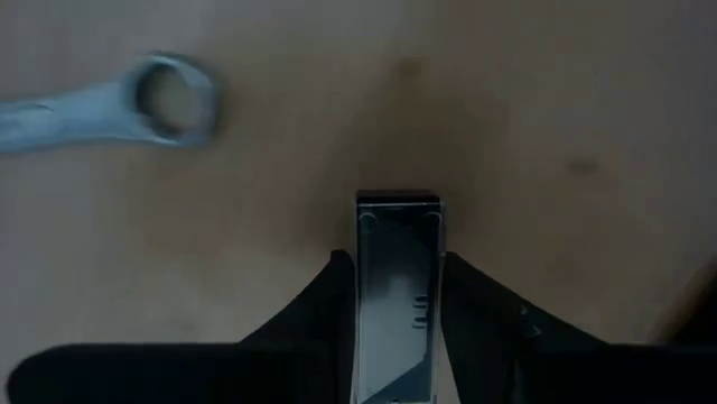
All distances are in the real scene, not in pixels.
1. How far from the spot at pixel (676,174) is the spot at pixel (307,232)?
Just about 0.138 m.
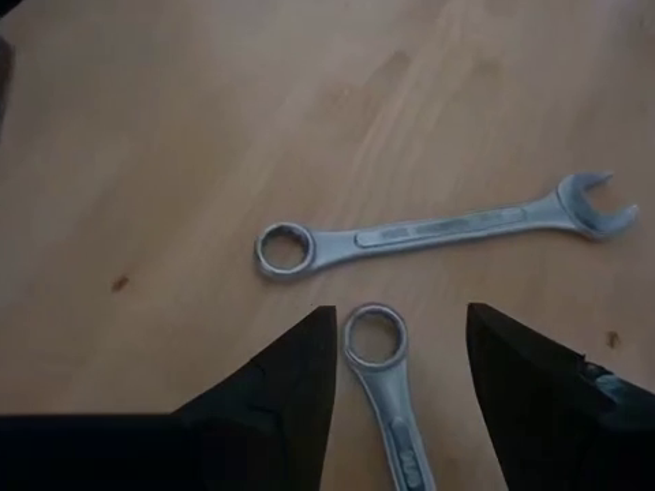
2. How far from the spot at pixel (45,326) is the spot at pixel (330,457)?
Just about 0.111 m.
